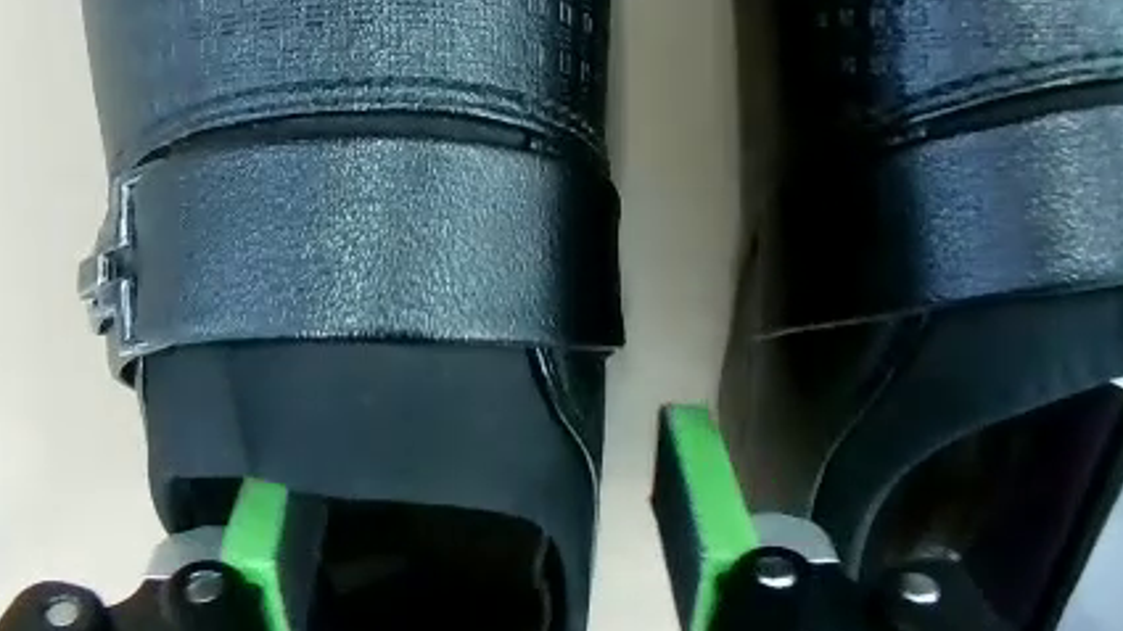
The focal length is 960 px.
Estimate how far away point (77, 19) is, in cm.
17.7
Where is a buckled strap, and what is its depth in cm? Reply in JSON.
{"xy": [297, 238], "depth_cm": 10.3}
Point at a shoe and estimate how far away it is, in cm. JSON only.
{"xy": [994, 231], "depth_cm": 10.4}
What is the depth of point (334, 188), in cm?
10.3
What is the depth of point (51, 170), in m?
0.193
